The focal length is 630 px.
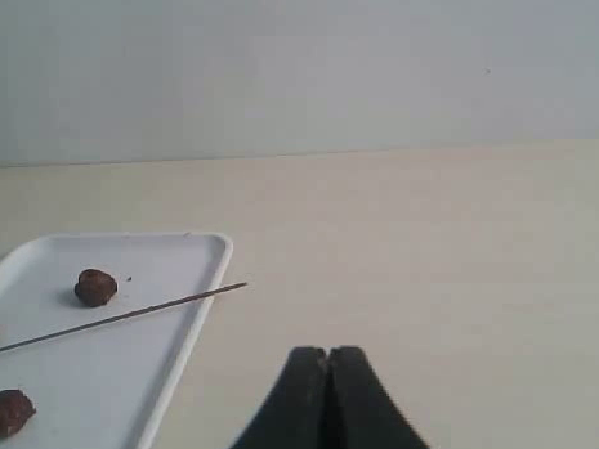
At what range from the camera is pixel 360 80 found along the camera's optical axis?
642 mm

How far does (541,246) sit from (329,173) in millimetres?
232

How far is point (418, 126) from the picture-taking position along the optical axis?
0.661 m

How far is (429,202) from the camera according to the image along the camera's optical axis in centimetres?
57.5

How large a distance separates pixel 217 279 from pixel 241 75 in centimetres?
25.2

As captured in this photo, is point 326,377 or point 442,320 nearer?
point 326,377

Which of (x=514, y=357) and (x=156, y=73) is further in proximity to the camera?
(x=156, y=73)

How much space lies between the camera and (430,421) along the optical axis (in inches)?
14.28

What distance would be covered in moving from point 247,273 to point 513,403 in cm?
22.6

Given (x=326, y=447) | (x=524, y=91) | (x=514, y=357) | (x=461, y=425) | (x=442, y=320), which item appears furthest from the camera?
(x=524, y=91)

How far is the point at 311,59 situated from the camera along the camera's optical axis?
2.092 ft

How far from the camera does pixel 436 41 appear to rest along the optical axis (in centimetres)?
61.1

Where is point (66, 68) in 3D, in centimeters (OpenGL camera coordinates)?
(-24.4, 16.4, -67.9)

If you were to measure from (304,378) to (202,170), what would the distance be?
23.63 inches

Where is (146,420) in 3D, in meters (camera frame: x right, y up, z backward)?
(-0.092, -0.117, -0.388)

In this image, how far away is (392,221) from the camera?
553 mm

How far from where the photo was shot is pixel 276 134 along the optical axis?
0.687 m

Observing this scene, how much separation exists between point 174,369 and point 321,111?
0.343 meters

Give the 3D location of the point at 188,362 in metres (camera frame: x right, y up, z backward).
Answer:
(-0.073, -0.092, -0.427)

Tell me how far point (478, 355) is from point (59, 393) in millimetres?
267

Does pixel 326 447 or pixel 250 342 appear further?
pixel 250 342

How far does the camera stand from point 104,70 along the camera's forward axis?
674 millimetres

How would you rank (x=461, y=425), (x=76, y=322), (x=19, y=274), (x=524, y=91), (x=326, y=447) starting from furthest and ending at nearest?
(x=524, y=91), (x=19, y=274), (x=76, y=322), (x=461, y=425), (x=326, y=447)
